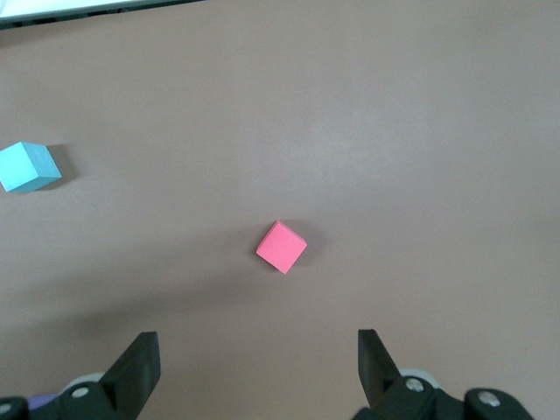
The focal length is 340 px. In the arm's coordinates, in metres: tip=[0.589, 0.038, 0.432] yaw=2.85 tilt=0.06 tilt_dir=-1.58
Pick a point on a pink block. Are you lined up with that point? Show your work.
Pink block: at (281, 247)
Going straight down, the gripper lands at: (277, 235)
Error right in the picture ≈ 0.005 m
Error up in the picture ≈ -0.018 m
Picture right, in the arm's axes = (cos(yaw), sin(yaw)) = (cos(2.85), sin(2.85)) = (-0.958, 0.287)
Picture up, in the arm's axes = (-sin(yaw), cos(yaw)) = (-0.287, -0.958)
Move = error right × picture right + error up × picture up = 0.005 × (-0.958, 0.287) + (-0.018) × (-0.287, -0.958) = (0.000, 0.019) m
Goal = tip + move = (0.589, 0.038) + (0.000, 0.019) = (0.589, 0.057) m
Length of the move = √(0.000² + 0.019²) = 0.019 m
Lined up (within 0.02 m)? 0.019 < 0.02, so yes
